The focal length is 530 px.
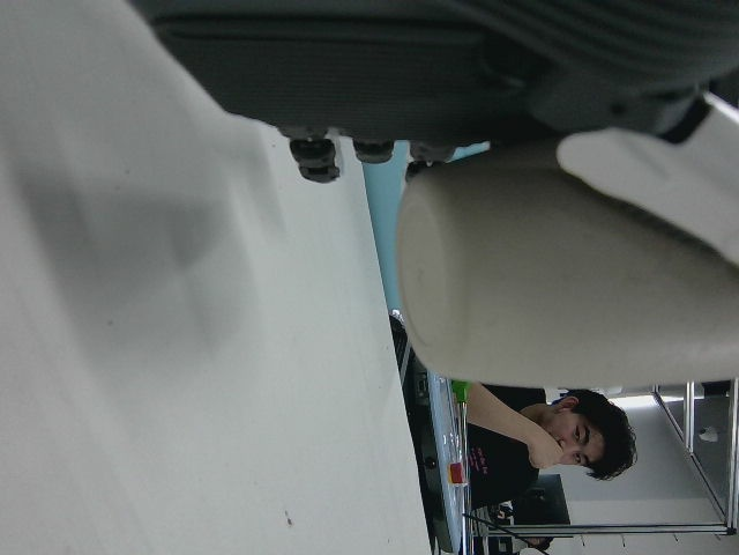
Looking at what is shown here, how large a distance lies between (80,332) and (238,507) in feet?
0.380

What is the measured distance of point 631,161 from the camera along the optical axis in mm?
86

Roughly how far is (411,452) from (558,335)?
1.818 ft

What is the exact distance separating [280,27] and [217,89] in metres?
0.019

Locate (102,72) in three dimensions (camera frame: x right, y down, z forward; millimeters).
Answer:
(-90, -68, 178)

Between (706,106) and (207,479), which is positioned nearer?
(706,106)

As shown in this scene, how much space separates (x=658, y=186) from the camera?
0.086 meters

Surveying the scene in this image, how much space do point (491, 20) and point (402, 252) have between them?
6.3 centimetres

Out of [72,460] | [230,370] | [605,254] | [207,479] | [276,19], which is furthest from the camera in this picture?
[230,370]

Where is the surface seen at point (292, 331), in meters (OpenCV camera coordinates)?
(-0.046, 0.033, 0.311)

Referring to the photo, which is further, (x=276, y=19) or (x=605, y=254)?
(x=605, y=254)

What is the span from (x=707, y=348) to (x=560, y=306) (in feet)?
0.089

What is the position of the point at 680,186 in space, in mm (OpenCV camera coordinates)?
(49, -14, 85)

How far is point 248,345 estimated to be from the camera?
0.257 meters

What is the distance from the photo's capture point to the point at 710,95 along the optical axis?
0.084 metres

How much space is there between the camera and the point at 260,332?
0.271 metres

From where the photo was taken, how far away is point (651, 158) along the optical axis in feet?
0.277

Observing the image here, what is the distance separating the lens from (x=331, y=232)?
40.8 cm

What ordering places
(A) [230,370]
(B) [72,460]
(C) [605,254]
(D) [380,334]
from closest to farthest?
1. (C) [605,254]
2. (B) [72,460]
3. (A) [230,370]
4. (D) [380,334]

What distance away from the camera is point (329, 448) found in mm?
351

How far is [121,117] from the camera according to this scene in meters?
0.185
